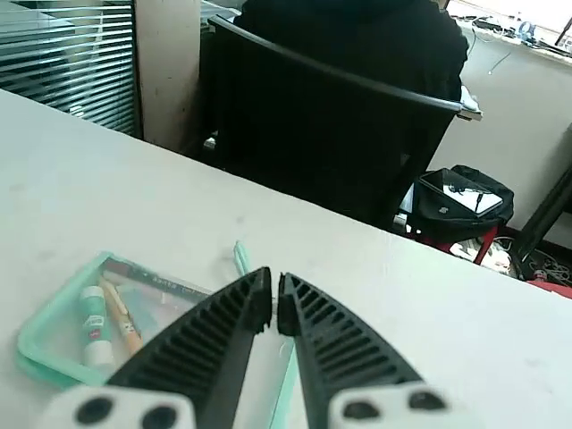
Prompt: Checking: how far is the spot at <242, 73> from my camera right now, in inches? Format: JSON
Response: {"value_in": 30.0}

Prompt: Not the pixel distance, the real one: how far is the spot at <332, 110> from the spot at <98, 290>, in inches? Format: JSON
Response: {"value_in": 21.0}

Prompt: Am I right that the spot at <98, 290> is closer to the camera than the spot at <541, 250>, or not? Format: JSON
Response: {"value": true}

